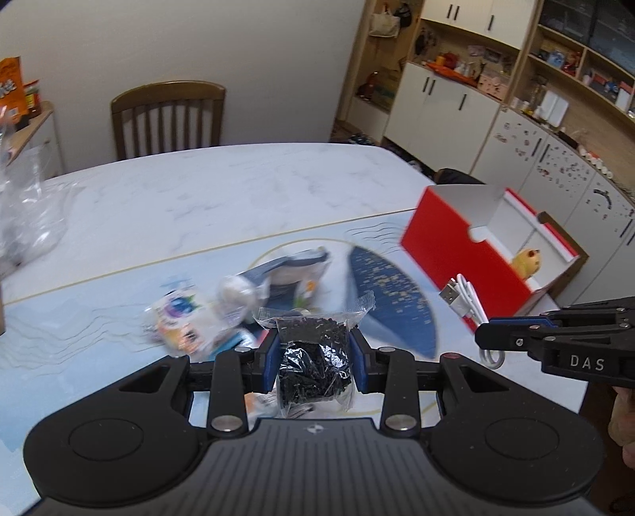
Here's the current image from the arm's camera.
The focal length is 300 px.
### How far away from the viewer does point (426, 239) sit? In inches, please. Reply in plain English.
Point (426, 239) appears at a camera distance of 16.0 in.

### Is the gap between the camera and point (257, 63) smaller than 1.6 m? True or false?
True

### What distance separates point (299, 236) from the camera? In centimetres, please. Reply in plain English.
The camera sees point (299, 236) at a depth of 42.2 cm.

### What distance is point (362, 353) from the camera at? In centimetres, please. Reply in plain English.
The depth of point (362, 353) is 11.1 cm.

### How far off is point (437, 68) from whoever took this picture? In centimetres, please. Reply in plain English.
From where the picture was taken, point (437, 68) is about 182.2 cm away.

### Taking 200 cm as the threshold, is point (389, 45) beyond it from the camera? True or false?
True

